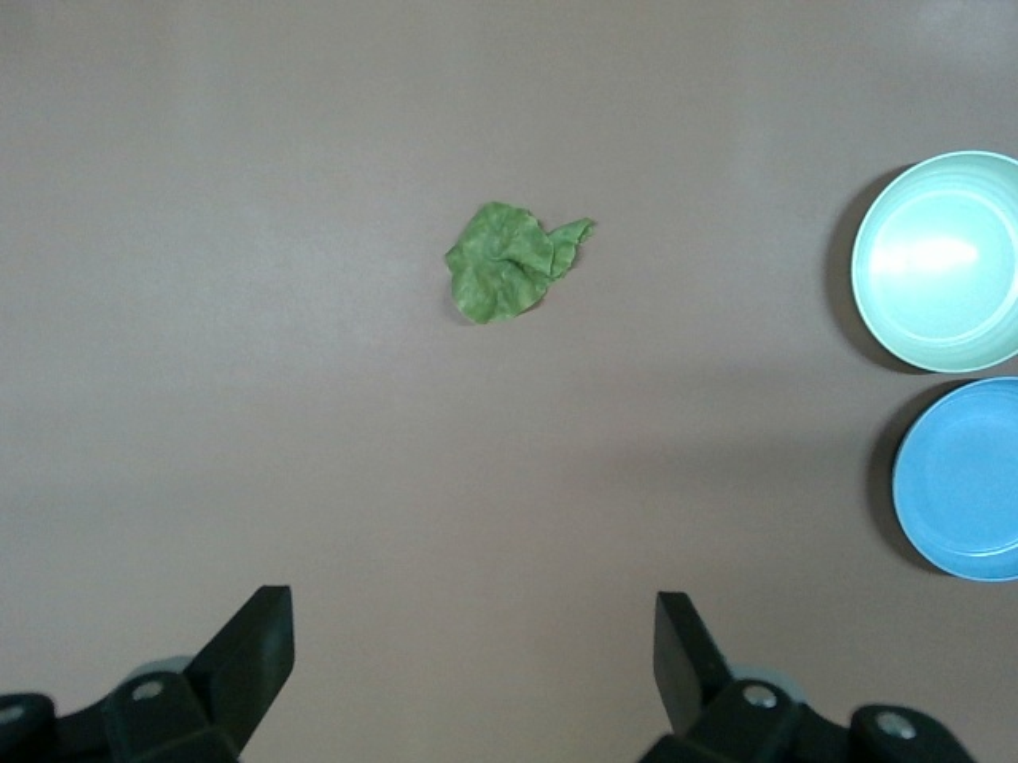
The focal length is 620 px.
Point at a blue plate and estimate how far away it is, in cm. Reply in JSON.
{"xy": [961, 477], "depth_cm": 58.6}
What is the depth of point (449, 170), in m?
0.571
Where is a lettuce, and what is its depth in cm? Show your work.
Pixel: (512, 263)
Edge pixels: (466, 224), (550, 285)
Span in the image = √((550 - 466)² + (285 - 224)²) = 104 px
Actual span ≈ 9.5 cm
Depth = focal length · actual span / span in the image = 620 · 9.5 / 104 = 56.6 cm
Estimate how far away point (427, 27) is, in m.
0.559
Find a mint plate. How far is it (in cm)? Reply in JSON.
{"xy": [939, 259], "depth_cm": 56.7}
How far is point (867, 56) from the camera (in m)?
0.557
